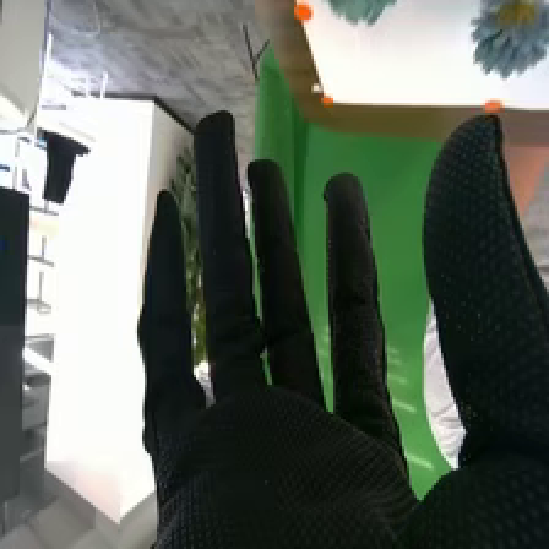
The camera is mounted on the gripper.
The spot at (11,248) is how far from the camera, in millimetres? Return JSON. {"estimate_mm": 525}
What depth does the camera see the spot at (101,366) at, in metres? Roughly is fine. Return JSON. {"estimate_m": 2.22}
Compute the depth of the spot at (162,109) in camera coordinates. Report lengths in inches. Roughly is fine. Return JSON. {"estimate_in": 84}
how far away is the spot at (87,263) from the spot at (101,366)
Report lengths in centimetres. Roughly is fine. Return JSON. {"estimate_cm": 48}
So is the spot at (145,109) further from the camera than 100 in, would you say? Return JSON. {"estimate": false}
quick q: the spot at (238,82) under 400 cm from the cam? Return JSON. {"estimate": true}
